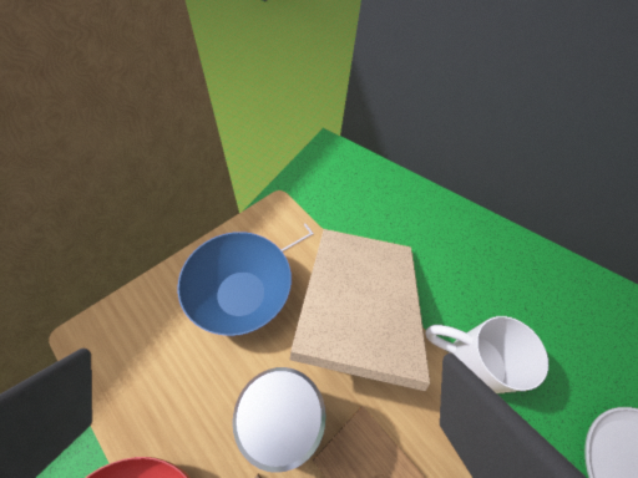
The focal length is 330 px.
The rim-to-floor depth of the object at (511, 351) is 7.2cm.
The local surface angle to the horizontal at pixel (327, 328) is 25 deg.
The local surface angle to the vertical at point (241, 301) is 90 deg.
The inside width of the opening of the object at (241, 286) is 12.5cm.
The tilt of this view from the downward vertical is 30 deg.
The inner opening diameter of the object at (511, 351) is 7.0cm.
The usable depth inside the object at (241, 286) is 4.6cm.
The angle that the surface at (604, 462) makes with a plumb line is 90 deg.
